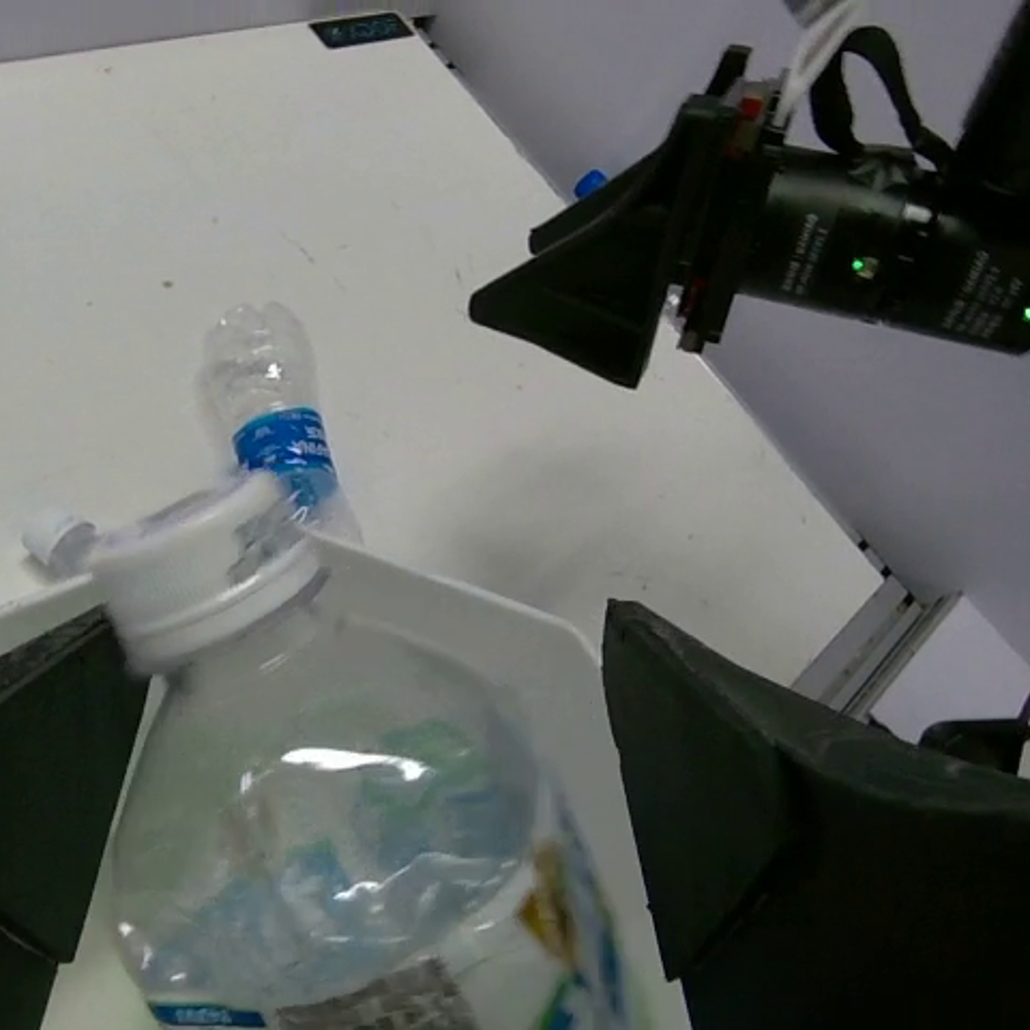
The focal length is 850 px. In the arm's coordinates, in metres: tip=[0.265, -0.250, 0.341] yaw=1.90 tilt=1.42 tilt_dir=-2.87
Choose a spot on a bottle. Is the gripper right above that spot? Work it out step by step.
Bottle: at (258, 387)
Going straight down, the gripper lands at: (149, 867)
Offset right in the picture ~ 0.024 m
Offset up in the picture ~ 0.296 m
Picture right, in the arm's axes = (cos(yaw), sin(yaw)) = (cos(1.90), sin(1.90)) = (-0.323, 0.946)
Picture up, in the arm's axes = (-sin(yaw), cos(yaw)) = (-0.946, -0.323)
Move = offset right * picture right + offset up * picture up = 0.024 * (-0.323, 0.946) + 0.296 * (-0.946, -0.323) = (-0.288, -0.073) m
Target = tip + move = (0.265, -0.250) + (-0.288, -0.073) = (-0.023, -0.323) m
Length of the move = sqrt((-0.288)**2 + (-0.073)**2) = 0.297 m
Lined up (within 0.02 m)? 0.297 >= 0.02, so no
